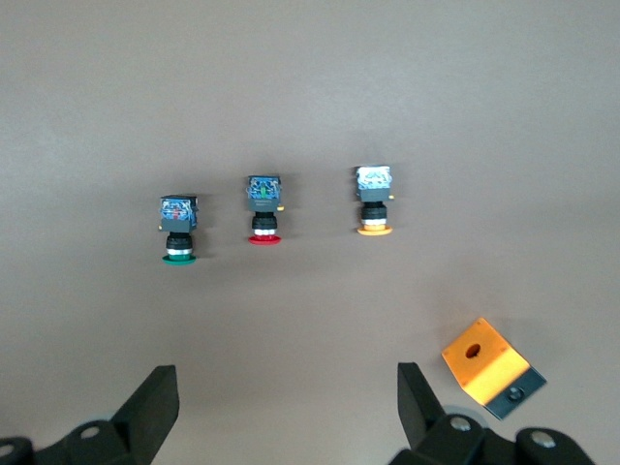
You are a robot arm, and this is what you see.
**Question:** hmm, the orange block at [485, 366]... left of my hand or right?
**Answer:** right

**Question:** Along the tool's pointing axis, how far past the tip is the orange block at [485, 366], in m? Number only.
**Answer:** 0.237

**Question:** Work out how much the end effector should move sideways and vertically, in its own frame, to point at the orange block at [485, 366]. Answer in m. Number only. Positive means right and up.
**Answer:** (0.206, -0.116)

